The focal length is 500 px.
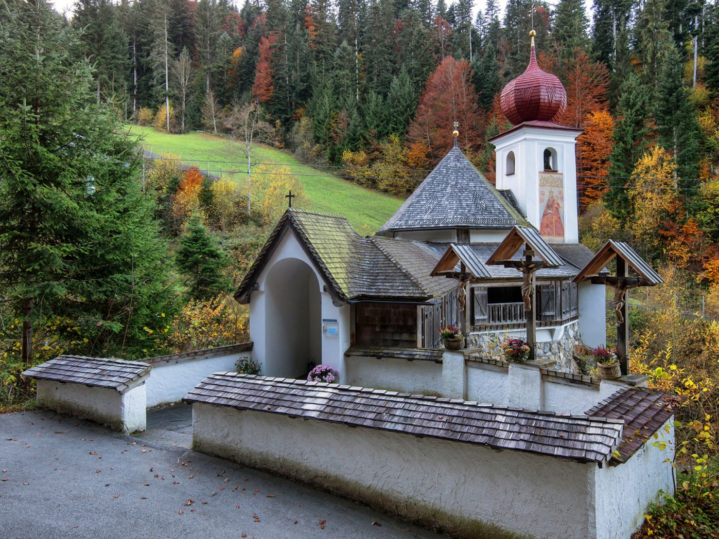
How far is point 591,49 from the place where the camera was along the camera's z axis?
36065mm

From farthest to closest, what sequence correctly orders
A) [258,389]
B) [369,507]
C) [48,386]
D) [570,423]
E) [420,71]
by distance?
[420,71], [48,386], [258,389], [369,507], [570,423]

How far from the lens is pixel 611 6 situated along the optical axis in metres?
40.6

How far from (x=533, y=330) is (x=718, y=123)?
3165cm

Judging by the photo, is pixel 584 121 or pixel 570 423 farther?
pixel 584 121

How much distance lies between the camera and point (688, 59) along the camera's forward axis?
118 ft

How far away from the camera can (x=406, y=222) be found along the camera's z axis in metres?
16.1

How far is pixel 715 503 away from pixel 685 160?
27855mm

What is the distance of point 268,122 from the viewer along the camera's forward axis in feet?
156

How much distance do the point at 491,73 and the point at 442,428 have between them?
4137cm

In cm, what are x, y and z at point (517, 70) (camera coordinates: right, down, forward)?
(1308, -1651, 4106)

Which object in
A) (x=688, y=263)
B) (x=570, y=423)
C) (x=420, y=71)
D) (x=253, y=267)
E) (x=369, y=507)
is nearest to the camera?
(x=570, y=423)

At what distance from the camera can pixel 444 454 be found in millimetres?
4939

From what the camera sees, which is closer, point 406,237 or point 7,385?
point 7,385

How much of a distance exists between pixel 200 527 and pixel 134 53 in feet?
184

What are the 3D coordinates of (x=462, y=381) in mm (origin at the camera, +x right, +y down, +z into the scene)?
(1688, 1826, 8097)

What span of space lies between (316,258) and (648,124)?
28.5 meters

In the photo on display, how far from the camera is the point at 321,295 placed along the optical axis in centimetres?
1019

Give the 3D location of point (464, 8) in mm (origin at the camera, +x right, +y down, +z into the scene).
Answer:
(10554, -26248, 49893)

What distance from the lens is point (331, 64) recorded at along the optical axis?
4768cm

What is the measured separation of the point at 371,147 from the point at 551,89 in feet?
79.1

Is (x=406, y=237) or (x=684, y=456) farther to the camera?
(x=406, y=237)

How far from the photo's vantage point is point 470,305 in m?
13.7
